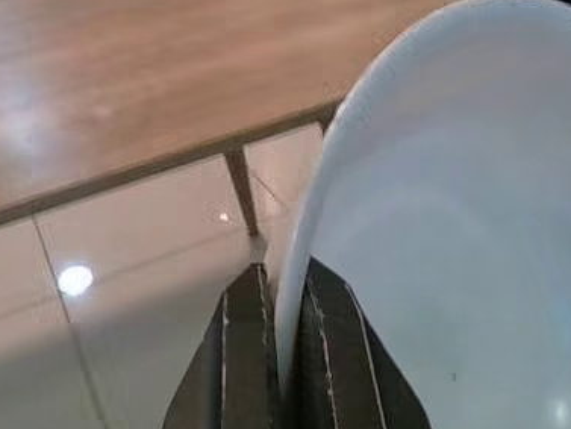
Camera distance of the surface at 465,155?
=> 14.2 centimeters
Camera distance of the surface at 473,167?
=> 14.4 centimeters
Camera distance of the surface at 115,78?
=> 47.6 centimeters
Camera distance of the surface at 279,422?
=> 6.9 centimeters
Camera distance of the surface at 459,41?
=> 11.4 centimeters
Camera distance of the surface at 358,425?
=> 7.0 centimeters
